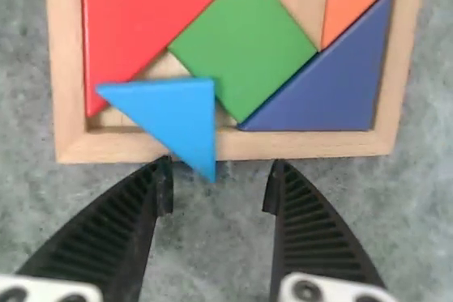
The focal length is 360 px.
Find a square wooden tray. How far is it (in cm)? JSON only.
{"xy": [108, 138], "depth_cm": 12.0}
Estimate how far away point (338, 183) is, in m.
0.15
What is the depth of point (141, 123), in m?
0.11
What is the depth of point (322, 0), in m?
0.12
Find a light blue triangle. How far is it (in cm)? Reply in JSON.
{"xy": [174, 109], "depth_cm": 11.3}
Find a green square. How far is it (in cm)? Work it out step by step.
Position in the image: (246, 43)
Edge pixels: (208, 6), (281, 84)
Span in the image = √((281 − 208)² + (84 − 6)²) = 107 px
Real span ≈ 3.6 cm
Depth = focal length × real span ÷ span in the image = 360 × 3.6 ÷ 107 = 12.1 cm
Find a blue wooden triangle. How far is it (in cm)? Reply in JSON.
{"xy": [331, 95], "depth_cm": 12.9}
